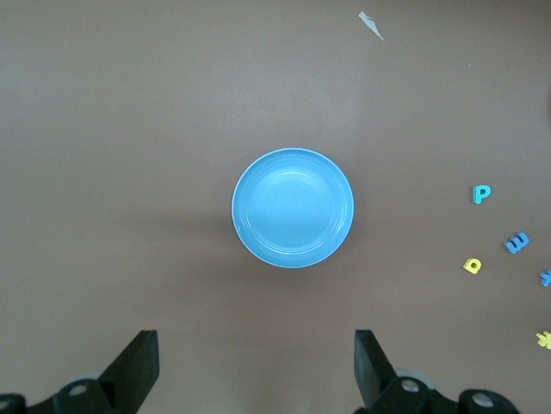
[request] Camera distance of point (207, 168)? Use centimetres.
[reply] 55.2 centimetres
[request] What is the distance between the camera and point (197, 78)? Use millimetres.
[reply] 528 millimetres
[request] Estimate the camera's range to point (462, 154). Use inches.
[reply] 21.9 inches
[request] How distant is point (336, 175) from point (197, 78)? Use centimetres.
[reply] 27.0 centimetres
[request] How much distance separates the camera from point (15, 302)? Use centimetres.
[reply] 58.5 centimetres
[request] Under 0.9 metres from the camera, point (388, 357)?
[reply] yes
